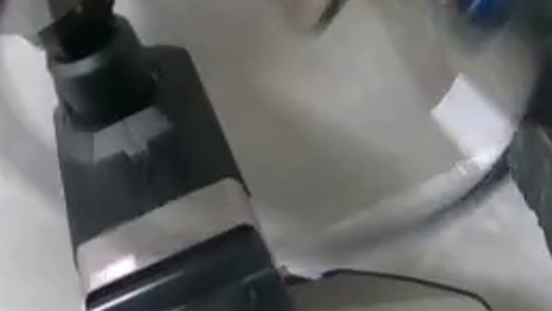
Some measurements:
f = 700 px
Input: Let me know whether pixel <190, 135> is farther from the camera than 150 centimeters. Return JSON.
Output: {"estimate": false}
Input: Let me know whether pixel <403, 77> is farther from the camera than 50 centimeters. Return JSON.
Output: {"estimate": true}
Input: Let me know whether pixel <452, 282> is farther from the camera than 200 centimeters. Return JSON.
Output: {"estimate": false}
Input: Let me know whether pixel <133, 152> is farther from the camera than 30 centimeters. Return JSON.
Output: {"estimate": true}
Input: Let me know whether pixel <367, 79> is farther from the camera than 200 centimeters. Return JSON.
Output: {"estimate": false}
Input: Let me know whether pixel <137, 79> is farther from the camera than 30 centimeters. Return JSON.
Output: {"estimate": true}
